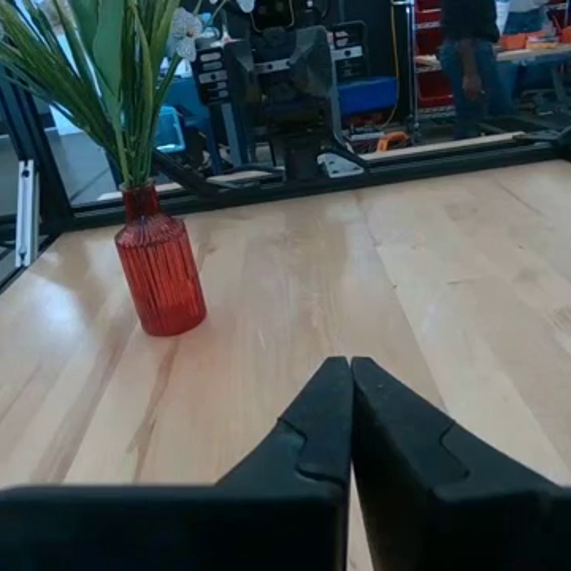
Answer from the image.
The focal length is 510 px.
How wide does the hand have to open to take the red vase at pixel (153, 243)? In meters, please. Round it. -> 0.06 m
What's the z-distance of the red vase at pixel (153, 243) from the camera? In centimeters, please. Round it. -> 40 cm
